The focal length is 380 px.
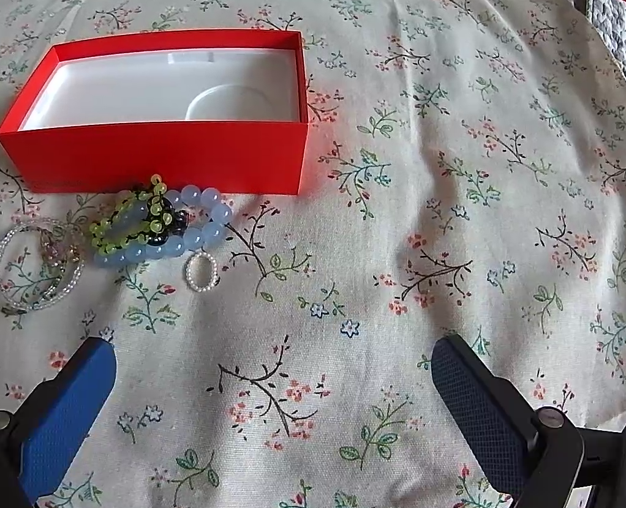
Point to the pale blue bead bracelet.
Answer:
[176, 244]

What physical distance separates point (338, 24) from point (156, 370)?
0.312m

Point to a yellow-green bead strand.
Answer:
[132,211]

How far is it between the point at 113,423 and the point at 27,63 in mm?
335

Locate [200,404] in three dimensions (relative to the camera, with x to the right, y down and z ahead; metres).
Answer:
(-0.052, 0.072, 0.163)

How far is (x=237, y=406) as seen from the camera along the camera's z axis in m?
0.164

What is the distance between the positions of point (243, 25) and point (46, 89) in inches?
7.04

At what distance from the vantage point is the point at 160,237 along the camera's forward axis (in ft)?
0.601

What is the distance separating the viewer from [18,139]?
0.157m

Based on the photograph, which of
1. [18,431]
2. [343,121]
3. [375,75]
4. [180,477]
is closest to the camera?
[18,431]

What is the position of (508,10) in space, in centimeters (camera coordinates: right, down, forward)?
(23.9, -27.9, 33.2)

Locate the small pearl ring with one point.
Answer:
(202, 270)

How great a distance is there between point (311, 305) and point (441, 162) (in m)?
0.139

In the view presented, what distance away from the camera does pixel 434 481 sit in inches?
6.20

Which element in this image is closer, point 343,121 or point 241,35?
point 241,35

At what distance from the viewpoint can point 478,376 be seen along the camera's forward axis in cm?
8.7

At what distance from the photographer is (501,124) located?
10.71 inches

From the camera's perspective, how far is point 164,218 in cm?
17.6

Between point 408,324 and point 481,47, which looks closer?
point 408,324

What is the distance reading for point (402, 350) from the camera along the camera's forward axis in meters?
0.190
